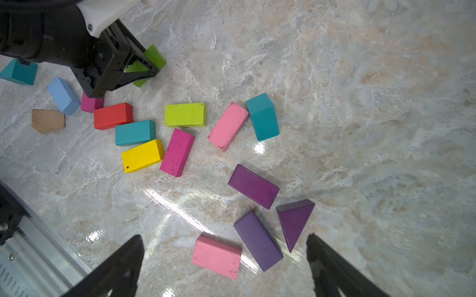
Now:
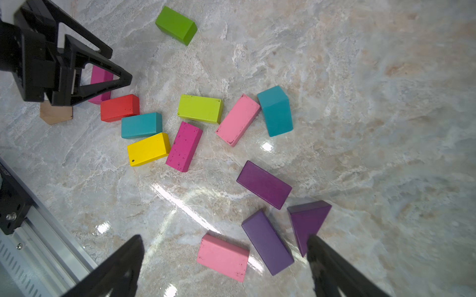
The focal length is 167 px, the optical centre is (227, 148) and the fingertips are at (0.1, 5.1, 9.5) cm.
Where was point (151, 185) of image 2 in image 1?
[146, 190]
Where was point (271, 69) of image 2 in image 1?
[258, 77]
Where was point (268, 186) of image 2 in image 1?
[257, 188]
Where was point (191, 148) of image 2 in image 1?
[184, 153]
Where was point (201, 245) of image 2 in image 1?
[195, 247]
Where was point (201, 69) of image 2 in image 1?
[193, 78]
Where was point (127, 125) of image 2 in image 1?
[121, 132]
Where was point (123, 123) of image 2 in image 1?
[116, 130]
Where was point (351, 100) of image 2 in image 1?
[331, 106]
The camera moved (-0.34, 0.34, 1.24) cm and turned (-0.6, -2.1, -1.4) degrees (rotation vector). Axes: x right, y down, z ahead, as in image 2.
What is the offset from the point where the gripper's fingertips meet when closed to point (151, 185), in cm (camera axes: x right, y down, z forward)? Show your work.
In image 1: (146, 190)
Lens distortion: small
Corrected for the turn = (146, 190) rotated by (0.6, 2.1, 1.4) degrees = (153, 186)
Shift in x = 153 - 151 = 2 px, too small to triangulate
Depth: about 24.8 cm
Right of the camera: about -11.2 cm
Down from the camera: about 5.1 cm
Offset = (right, down, depth) - fingertips = (-11.2, 5.1, 24.8) - (0.1, 5.1, 9.5) = (-11.3, 0.0, 15.3) cm
If I closed now, would that point be between the fingertips? no
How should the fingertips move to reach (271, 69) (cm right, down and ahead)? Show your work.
In image 1: (258, 77)
Lens distortion: small
Corrected for the turn = (258, 77) rotated by (0.6, 2.1, 1.4) degrees = (266, 75)
Shift in y = 75 - 69 = 6 px, too small to triangulate
Depth: about 22.6 cm
Right of the camera: about 6.0 cm
Down from the camera: about -10.0 cm
Offset = (right, down, depth) - fingertips = (6.0, -10.0, 22.6) - (0.1, 5.1, 9.5) = (5.9, -15.1, 13.1) cm
If I closed now, would that point be between the fingertips? no
